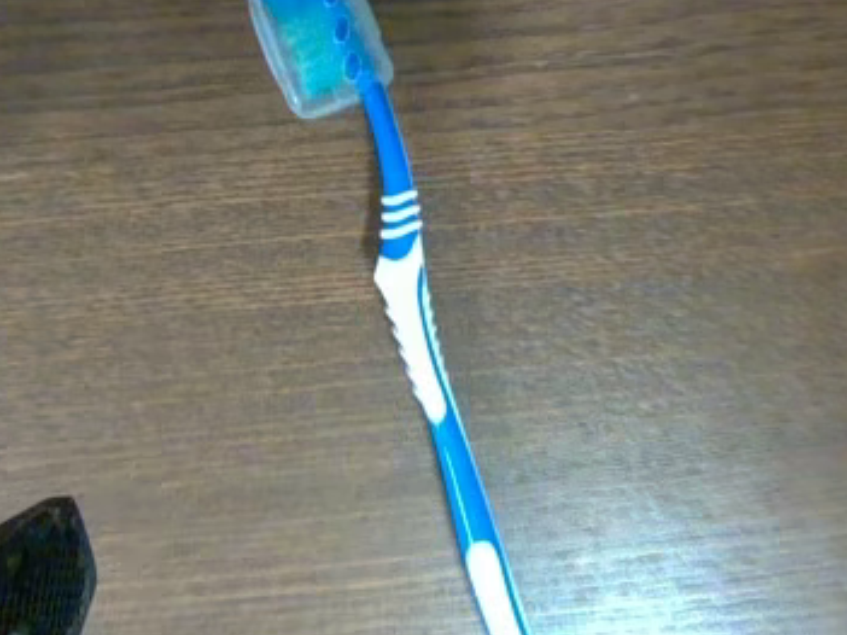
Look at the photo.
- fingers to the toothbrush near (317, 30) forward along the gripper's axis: 3.9 inches
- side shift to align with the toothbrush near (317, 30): 1.2 inches to the left
